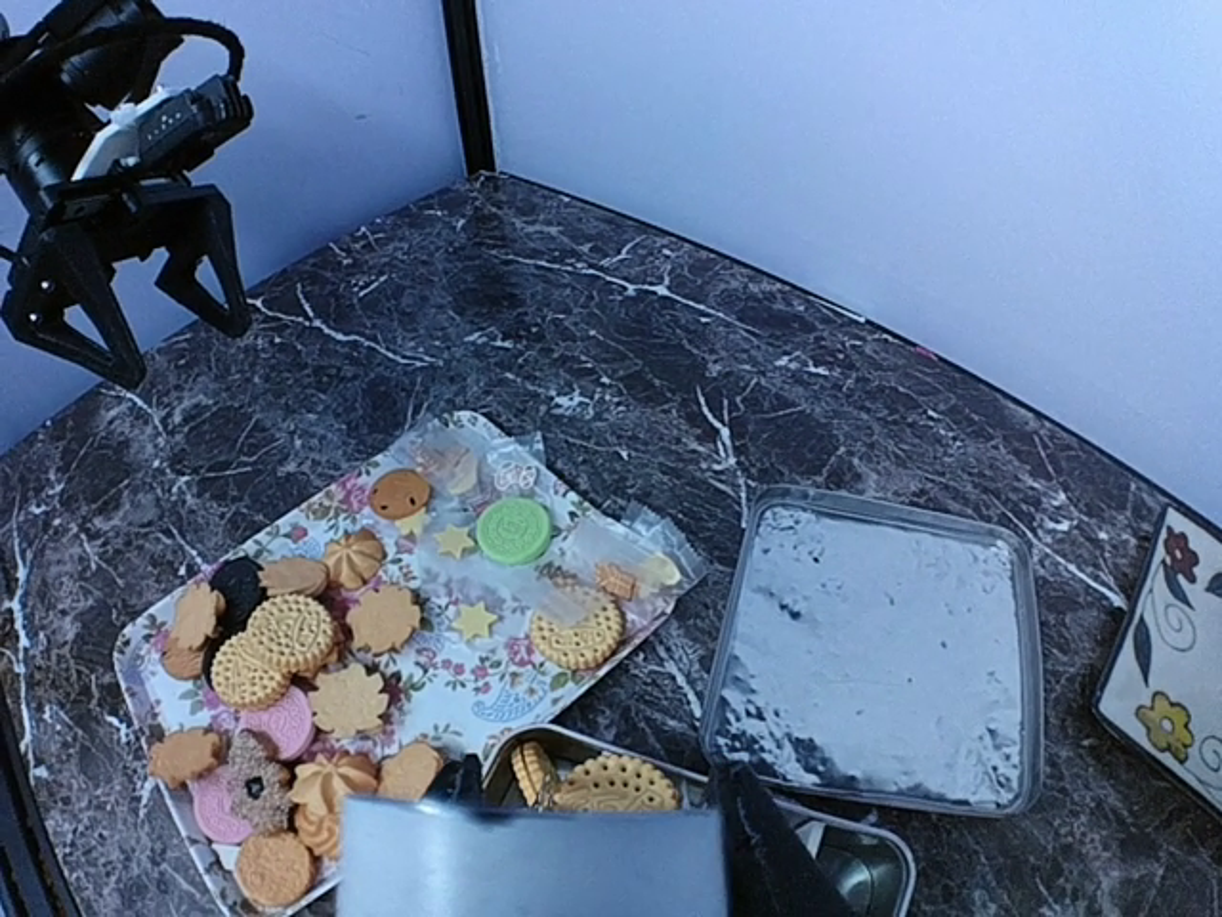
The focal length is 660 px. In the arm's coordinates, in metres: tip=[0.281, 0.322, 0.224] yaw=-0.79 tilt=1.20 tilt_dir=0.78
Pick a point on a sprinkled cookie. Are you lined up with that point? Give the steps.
Sprinkled cookie: pixel (384, 619)
Going straight down, the gripper lands at: (602, 902)
Gap right in the picture ≈ -0.116 m
Gap up in the picture ≈ 0.140 m
Picture right, in the arm's axes = (cos(yaw), sin(yaw)) = (cos(-0.79), sin(-0.79)) = (0.704, -0.710)
Picture up, in the arm's axes = (-sin(yaw), cos(yaw)) = (0.710, 0.704)
Move = gap right * picture right + gap up * picture up = -0.116 * (0.704, -0.710) + 0.140 * (0.710, 0.704) = (0.018, 0.181) m
Target = tip + move = (0.281, 0.322) + (0.018, 0.181) = (0.299, 0.503) m
Distance to move = sqrt(0.018^2 + 0.181^2) = 0.182 m
Lined up (within 0.02 m)? 0.182 >= 0.02, so no
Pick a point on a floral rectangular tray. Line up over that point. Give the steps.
Floral rectangular tray: pixel (461, 692)
Going straight down, the gripper lands at: (602, 902)
Gap right in the picture ≈ -0.073 m
Gap up in the picture ≈ 0.106 m
Picture right, in the arm's axes = (cos(yaw), sin(yaw)) = (cos(-0.79), sin(-0.79)) = (0.704, -0.710)
Picture up, in the arm's axes = (-sin(yaw), cos(yaw)) = (0.710, 0.704)
Move = gap right * picture right + gap up * picture up = -0.073 * (0.704, -0.710) + 0.106 * (0.710, 0.704) = (0.024, 0.126) m
Target = tip + move = (0.281, 0.322) + (0.024, 0.126) = (0.305, 0.448) m
Distance to move = sqrt(0.024^2 + 0.126^2) = 0.128 m
Lined up to begin with (within 0.02 m)? 0.128 >= 0.02, so no
